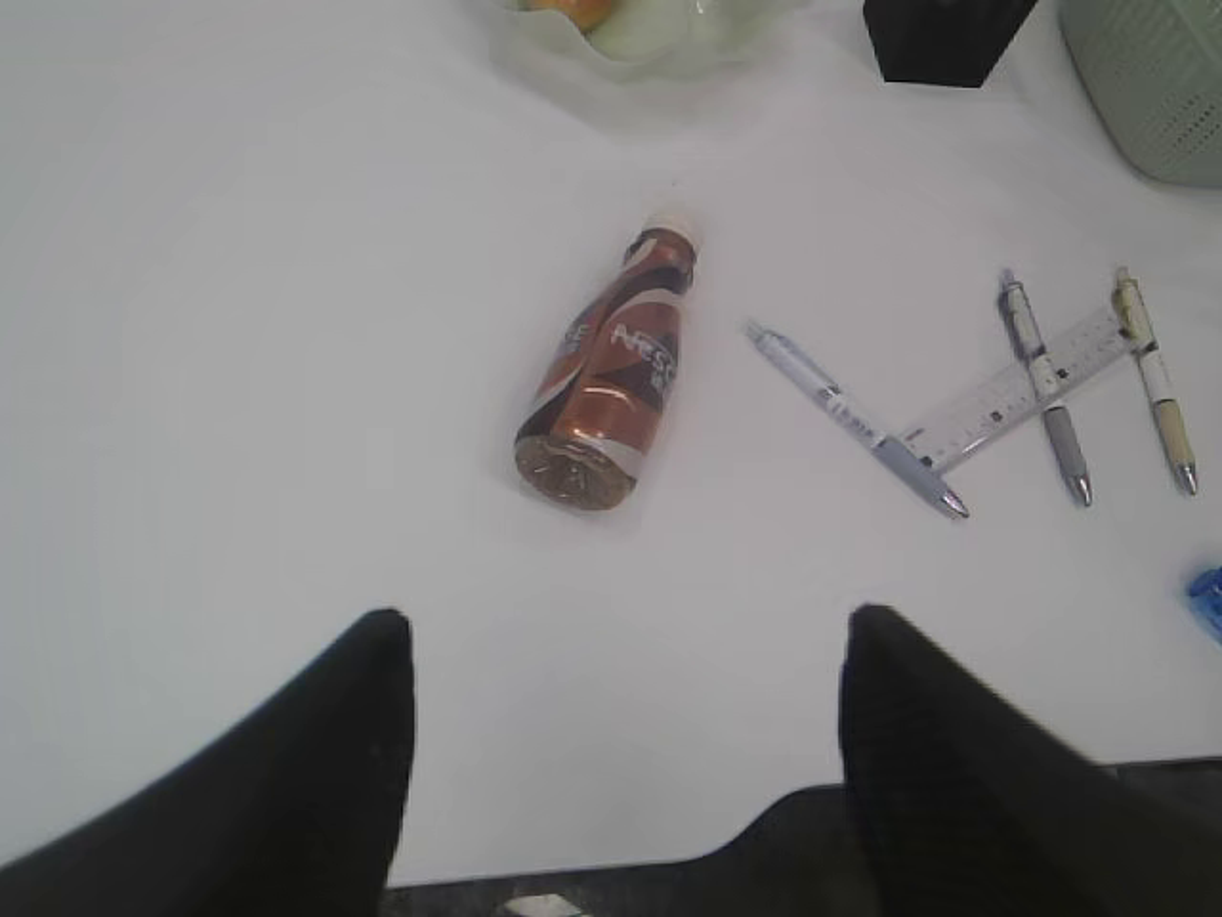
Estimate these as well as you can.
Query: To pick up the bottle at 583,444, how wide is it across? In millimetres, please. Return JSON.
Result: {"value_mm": 54}
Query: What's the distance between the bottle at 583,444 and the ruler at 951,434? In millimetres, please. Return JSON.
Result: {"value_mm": 217}
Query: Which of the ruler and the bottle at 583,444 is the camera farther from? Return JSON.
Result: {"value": "ruler"}
